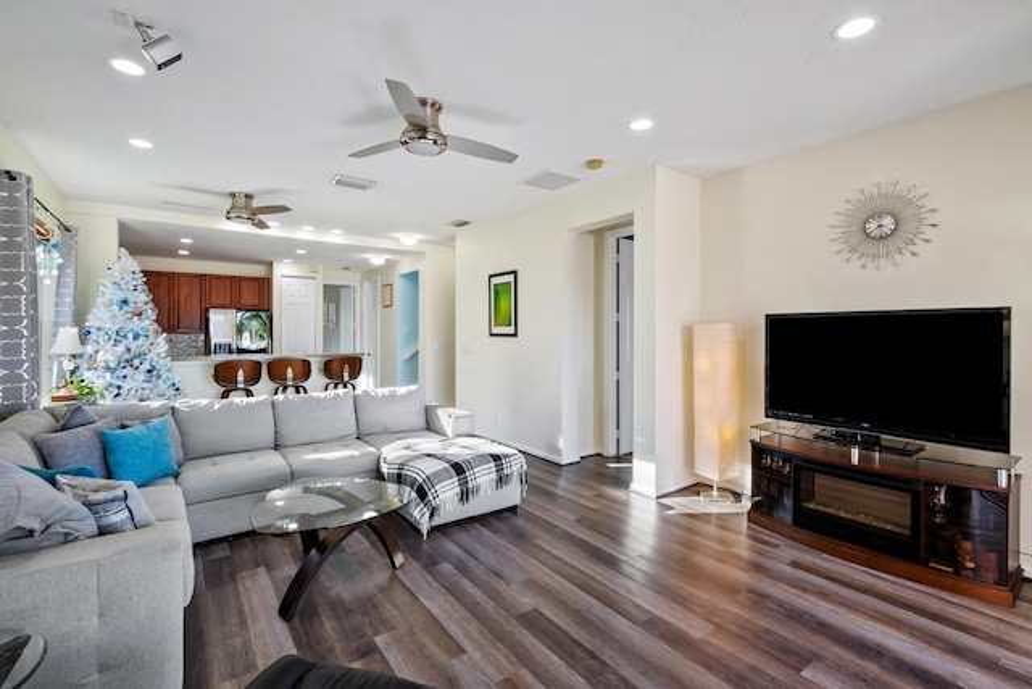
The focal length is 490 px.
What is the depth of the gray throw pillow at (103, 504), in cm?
183.8
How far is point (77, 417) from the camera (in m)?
2.805
